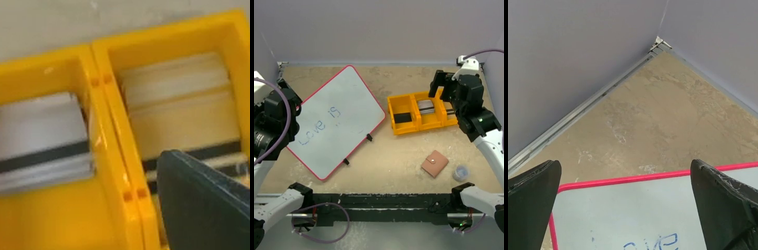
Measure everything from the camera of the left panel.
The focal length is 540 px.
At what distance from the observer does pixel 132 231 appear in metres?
0.381

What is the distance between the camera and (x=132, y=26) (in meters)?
0.515

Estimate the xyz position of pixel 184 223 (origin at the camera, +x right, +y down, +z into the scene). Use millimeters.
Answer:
(13, 23, 136)

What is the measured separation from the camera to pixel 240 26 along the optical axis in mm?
432

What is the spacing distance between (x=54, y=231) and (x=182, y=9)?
0.239m

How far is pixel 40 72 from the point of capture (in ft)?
1.389

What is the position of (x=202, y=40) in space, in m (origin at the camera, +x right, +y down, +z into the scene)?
(0.057, -0.066, 0.444)

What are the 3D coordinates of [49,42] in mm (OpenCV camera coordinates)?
(-72, -77, 503)

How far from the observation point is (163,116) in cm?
45.9

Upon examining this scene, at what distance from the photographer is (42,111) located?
458 mm

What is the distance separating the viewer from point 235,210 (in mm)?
108

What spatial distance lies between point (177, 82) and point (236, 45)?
0.180 ft

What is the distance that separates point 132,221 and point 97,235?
77 millimetres

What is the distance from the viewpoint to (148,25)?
51.7 centimetres

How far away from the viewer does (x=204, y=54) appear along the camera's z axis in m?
0.459
